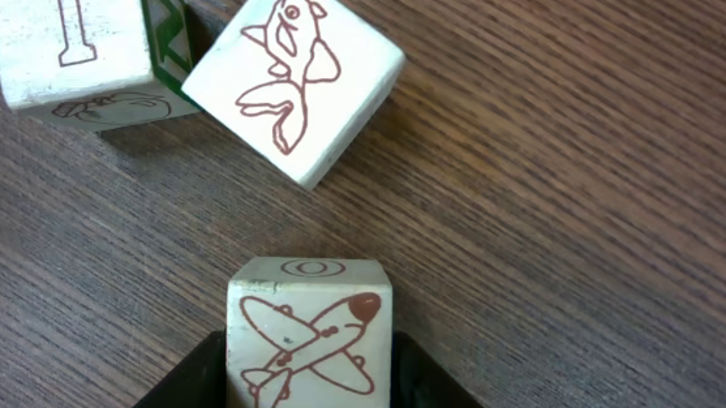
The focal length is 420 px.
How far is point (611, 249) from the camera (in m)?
0.102
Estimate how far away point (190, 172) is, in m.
0.108
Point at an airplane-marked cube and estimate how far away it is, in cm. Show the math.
Location: (309, 304)
Edges: (227, 345), (390, 345)
Size in the image = 390 - 227 = 163 px
Actual size ≈ 3.0 cm
Distance = focal length * actual size / size in the image = 420 * 3.0 / 163 = 7.7 cm
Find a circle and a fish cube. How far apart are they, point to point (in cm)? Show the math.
Circle: at (309, 269), depth ≈ 9.1 cm
Fish cube: at (295, 74), depth ≈ 7.6 cm
Difference across the image ≈ 3.8 cm
Depth difference = 9.1 - 7.6 = 1.5 cm
Straight-line distance = sqrt(difference across the image^2 + depth difference^2) = sqrt(3.8^2 + 1.5^2) = 4.1 cm
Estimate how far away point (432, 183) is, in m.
0.105
